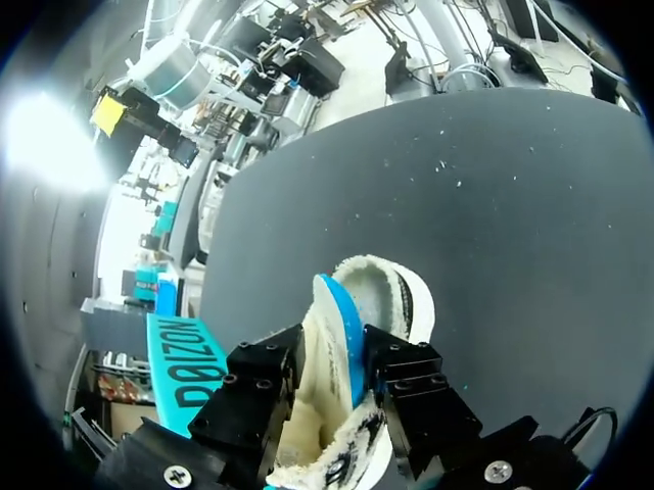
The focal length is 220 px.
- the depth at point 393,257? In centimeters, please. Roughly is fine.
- It's about 17cm away.
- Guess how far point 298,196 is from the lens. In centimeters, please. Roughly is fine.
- It's roughly 28cm from the lens.
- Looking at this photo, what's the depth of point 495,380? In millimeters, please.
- Approximately 97mm.
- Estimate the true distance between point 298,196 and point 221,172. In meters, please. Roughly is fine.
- Roughly 1.05m in a straight line.
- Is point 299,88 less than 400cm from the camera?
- yep
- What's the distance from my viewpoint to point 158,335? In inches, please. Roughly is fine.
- It's about 12in away.
